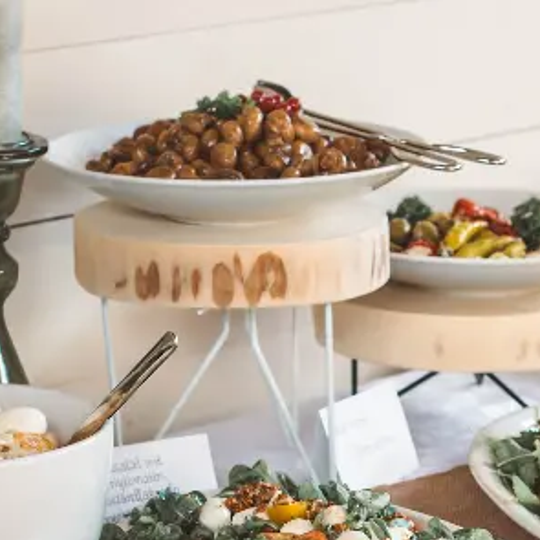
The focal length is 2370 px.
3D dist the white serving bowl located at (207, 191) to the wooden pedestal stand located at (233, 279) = 0.08 m
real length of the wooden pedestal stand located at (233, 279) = 0.26 m
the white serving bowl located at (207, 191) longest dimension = 0.30 m
